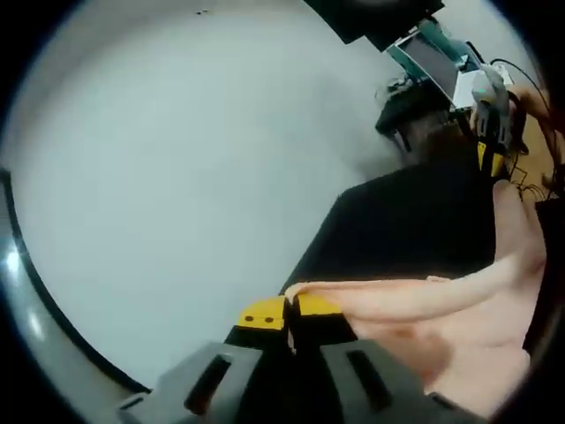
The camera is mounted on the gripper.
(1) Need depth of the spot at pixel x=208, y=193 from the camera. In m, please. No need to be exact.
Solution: 0.60 metres or so.
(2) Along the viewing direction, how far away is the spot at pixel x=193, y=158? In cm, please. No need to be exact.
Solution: That's 59 centimetres.
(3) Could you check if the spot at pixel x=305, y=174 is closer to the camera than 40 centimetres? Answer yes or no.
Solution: No.
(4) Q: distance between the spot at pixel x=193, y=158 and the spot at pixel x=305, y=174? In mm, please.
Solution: Estimated: 465 millimetres.
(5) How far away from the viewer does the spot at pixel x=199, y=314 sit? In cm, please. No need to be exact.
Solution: About 51 centimetres from the camera.
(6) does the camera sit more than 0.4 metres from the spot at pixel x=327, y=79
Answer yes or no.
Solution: Yes.
